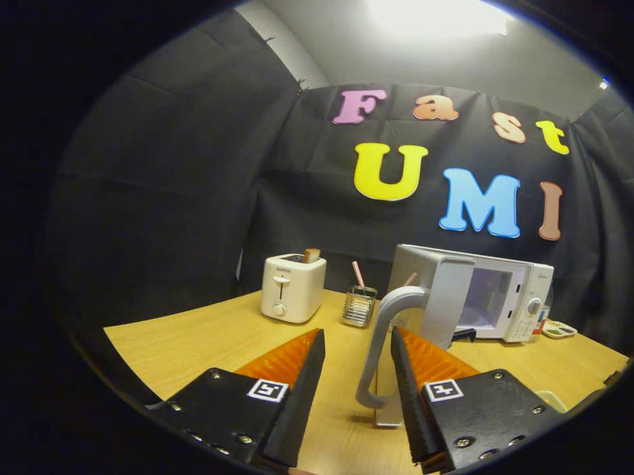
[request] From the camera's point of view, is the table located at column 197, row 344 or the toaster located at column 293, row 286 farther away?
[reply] toaster
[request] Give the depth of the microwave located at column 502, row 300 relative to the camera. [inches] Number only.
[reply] 14.1
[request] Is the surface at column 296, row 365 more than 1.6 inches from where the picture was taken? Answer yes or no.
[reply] yes
